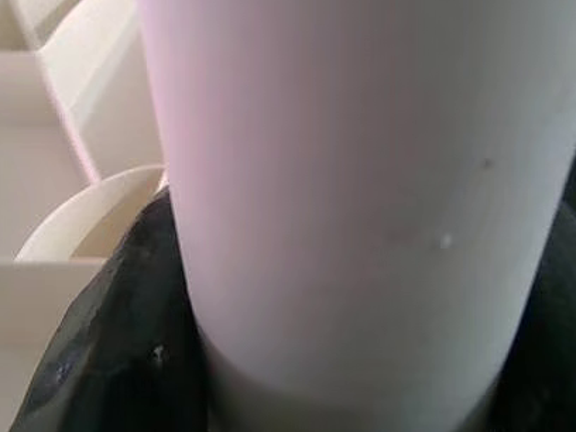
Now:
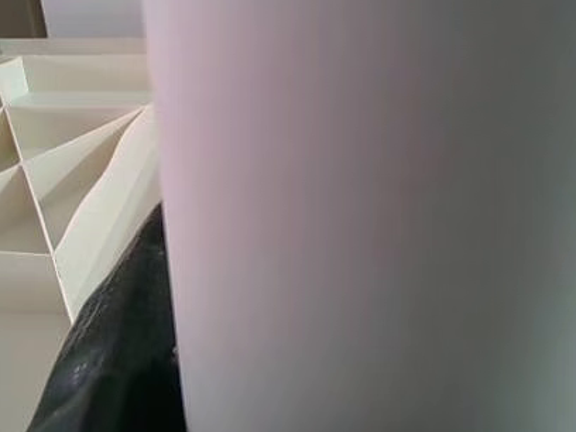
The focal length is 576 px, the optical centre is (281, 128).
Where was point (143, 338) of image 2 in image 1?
on the gripper
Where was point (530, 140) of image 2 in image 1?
out of view
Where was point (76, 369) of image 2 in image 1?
on the gripper
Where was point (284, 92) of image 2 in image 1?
out of view
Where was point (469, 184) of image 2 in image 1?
out of view
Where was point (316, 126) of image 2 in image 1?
out of view
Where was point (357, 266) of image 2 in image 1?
out of view
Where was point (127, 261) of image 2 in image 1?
on the gripper
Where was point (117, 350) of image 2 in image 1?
on the gripper
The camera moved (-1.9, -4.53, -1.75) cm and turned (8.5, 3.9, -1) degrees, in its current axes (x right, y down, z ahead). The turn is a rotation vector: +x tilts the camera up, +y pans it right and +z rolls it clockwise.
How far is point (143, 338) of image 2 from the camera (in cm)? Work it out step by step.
In image 1: it moves with the camera, so can't triangulate
Estimated depth ≈ 6.1 cm
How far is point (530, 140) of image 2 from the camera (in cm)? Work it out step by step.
In image 1: out of view, so can't triangulate
Estimated depth ≈ 4.7 cm
